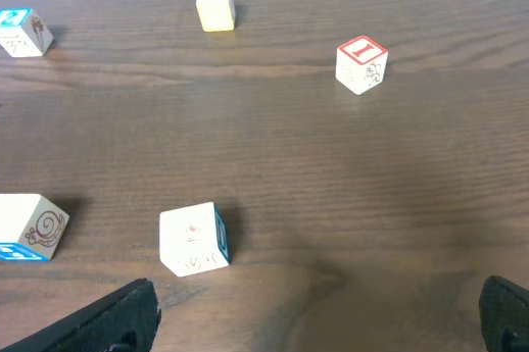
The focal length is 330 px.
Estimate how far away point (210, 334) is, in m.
0.177
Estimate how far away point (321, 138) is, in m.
0.250
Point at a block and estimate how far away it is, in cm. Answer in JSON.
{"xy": [29, 220], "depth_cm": 18.2}
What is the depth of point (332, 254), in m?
0.201
